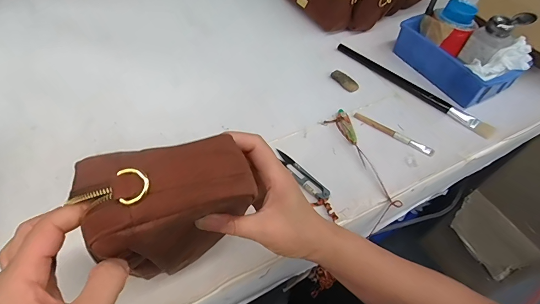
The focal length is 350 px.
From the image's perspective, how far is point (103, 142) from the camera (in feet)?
1.57

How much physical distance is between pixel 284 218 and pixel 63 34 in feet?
1.87

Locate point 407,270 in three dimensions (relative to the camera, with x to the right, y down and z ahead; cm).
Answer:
(14.1, 12.1, 35.4)

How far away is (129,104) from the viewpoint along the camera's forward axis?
533mm

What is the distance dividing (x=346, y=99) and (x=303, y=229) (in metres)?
0.35

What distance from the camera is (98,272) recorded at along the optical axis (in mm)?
211

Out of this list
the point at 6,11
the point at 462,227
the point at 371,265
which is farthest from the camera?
the point at 462,227

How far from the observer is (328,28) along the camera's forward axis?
0.72 meters

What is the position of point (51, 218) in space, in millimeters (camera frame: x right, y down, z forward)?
(-144, 44, 227)

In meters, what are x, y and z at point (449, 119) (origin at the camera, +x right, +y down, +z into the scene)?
(0.300, -0.054, 0.578)

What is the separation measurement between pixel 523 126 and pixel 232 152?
2.590 feet

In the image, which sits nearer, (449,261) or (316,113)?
(316,113)

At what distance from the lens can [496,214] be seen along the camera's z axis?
0.94m

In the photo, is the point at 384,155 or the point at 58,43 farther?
the point at 58,43

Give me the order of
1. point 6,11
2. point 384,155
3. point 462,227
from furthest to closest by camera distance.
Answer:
1. point 462,227
2. point 6,11
3. point 384,155

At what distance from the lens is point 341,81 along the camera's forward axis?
1.995 ft

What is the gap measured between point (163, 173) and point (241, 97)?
0.36 metres

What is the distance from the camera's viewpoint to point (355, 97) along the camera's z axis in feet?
1.92

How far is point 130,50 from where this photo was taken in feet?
2.04

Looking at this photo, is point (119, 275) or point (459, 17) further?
point (459, 17)

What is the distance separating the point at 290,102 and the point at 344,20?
249mm

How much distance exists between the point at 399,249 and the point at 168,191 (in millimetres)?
1088

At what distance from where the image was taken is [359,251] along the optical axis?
328 mm
